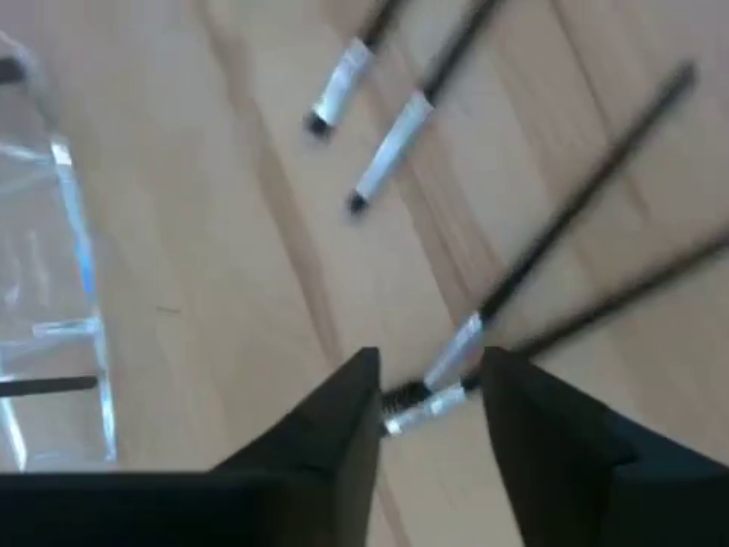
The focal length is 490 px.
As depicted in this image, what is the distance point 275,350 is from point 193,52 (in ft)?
0.405

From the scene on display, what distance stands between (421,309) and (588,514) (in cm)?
11.8

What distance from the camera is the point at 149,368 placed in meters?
0.200

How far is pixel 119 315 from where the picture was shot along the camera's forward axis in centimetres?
20.4

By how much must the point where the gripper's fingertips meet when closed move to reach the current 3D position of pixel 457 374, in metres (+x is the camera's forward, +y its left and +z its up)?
(0.063, -0.020, -0.015)

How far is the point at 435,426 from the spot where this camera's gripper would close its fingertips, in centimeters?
7.4

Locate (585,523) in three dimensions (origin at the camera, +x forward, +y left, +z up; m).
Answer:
(0.061, -0.028, -0.032)

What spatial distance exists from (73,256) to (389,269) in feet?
0.445

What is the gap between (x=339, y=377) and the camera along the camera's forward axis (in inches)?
3.50

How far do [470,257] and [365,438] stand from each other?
0.105m

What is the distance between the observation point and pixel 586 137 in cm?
16.4

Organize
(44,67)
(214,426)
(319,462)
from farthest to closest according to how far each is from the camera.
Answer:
(44,67), (214,426), (319,462)

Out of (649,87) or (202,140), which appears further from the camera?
(202,140)

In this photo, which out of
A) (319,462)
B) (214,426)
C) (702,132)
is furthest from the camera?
(214,426)

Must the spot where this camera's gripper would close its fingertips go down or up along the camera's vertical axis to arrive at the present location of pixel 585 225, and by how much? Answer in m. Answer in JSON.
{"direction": "up", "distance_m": 0.036}

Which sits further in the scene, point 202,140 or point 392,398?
point 202,140

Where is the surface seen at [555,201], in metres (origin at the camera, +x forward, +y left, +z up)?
(0.166, -0.065, 0.025)

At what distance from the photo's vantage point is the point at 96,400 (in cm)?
20.6

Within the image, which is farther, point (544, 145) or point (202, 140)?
point (202, 140)

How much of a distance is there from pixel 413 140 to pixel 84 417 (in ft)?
0.575

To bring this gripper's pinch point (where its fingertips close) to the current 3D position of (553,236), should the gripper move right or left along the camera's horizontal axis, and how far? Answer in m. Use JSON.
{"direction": "right", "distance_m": 0.051}

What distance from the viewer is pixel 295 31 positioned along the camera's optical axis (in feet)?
0.622

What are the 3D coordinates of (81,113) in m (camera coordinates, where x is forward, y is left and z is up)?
(0.211, 0.120, 0.068)

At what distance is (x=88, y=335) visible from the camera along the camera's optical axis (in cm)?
20.7

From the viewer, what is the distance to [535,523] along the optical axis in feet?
0.250

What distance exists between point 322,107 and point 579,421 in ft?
0.498

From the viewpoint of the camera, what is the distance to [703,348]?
0.155 m
